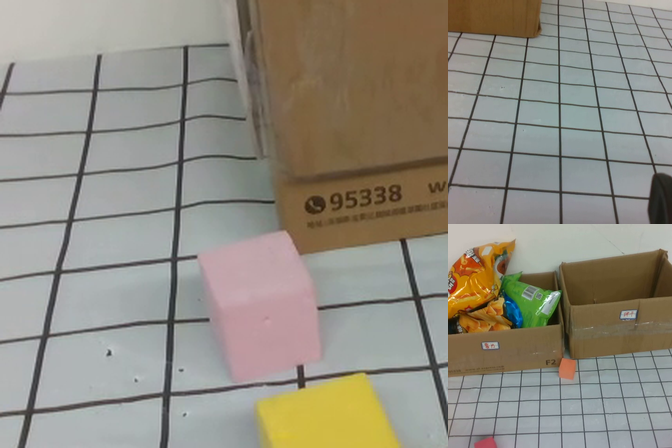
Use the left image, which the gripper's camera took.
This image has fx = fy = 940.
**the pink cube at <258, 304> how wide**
Roughly 3.7cm

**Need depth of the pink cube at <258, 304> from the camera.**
Roughly 32.3cm

